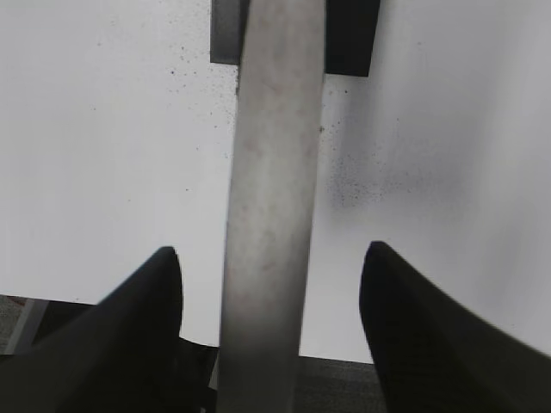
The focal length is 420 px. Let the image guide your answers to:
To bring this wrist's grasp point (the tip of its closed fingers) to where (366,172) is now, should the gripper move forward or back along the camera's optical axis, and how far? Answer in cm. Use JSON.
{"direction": "forward", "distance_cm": 11.0}

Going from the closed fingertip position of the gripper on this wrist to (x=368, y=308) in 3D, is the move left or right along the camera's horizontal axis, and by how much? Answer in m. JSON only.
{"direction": "right", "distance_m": 0.025}

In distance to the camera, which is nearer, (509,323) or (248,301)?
(248,301)

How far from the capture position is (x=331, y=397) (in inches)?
50.60

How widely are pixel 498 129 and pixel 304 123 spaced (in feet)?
0.582

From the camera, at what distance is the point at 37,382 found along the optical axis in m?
0.061

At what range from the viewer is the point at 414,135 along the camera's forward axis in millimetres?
221

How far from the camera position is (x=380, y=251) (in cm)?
11.1

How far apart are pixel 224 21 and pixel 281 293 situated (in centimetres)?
15.6

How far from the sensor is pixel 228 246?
0.087 meters

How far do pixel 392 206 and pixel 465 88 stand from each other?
0.071m

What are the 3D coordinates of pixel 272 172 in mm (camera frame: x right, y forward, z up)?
(-1, 78, 3)

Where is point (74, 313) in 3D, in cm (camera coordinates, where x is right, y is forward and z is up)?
(-13.5, 28.3, -8.2)

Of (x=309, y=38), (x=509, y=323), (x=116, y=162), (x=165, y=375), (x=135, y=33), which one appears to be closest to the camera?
(x=309, y=38)

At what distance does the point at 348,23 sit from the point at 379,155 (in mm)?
69

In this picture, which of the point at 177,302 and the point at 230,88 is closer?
the point at 177,302

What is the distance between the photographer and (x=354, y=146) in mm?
226

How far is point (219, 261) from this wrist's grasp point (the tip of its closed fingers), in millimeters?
144

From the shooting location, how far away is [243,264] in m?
0.084

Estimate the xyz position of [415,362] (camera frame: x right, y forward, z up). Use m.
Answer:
(0.027, 0.083, -0.033)

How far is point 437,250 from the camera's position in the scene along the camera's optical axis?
247 mm

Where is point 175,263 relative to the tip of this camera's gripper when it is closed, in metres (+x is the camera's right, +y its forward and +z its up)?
(-0.025, -0.011, 0.006)

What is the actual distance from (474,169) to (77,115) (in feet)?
0.703

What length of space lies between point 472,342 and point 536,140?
18.4 centimetres

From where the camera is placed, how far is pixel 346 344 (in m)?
0.279

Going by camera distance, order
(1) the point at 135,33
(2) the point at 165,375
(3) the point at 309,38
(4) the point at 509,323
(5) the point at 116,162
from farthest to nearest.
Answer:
(4) the point at 509,323 → (5) the point at 116,162 → (1) the point at 135,33 → (2) the point at 165,375 → (3) the point at 309,38
